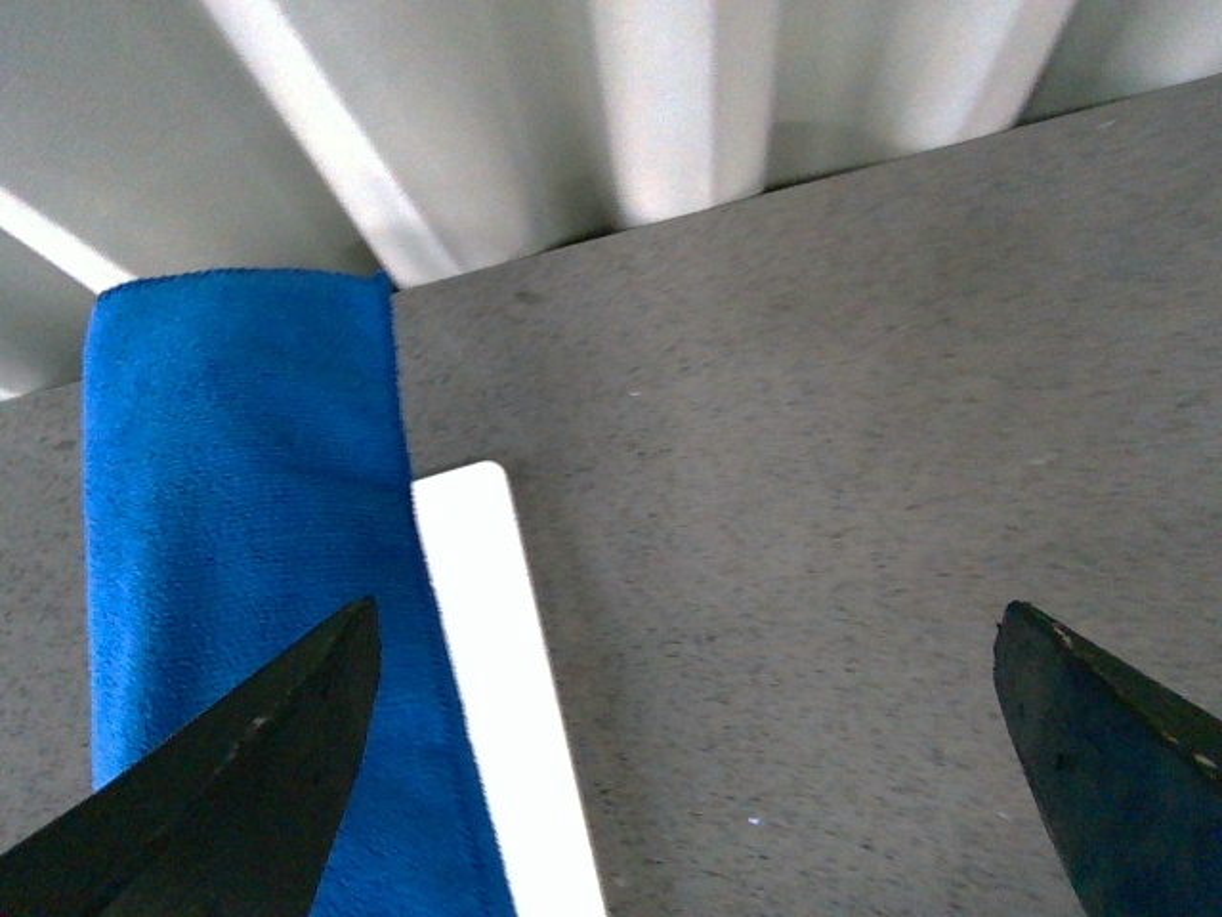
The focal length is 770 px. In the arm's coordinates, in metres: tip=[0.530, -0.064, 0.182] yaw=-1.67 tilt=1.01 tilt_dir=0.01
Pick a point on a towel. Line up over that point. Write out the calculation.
Towel: pixel (249, 469)
Where the gripper would land: (719, 791)
Gap right in the image ≈ -0.140 m
Gap up in the image ≈ 0.081 m
Image right, in the arm's axes = (cos(yaw), sin(yaw)) = (cos(-1.67), sin(-1.67)) = (-0.099, -0.995)
Image up, in the arm's axes = (-sin(yaw), cos(yaw)) = (0.995, -0.099)
Move = gap right × image right + gap up × image up = -0.140 × (-0.099, -0.995) + 0.081 × (0.995, -0.099) = (0.094, 0.131) m
New position = tip + move = (0.530, -0.064) + (0.094, 0.131) = (0.624, 0.067) m
Length of the move = √(0.094² + 0.131²) = 0.161 m
Lined up to begin with (within 0.02 m)? 0.161 ≥ 0.02, so no
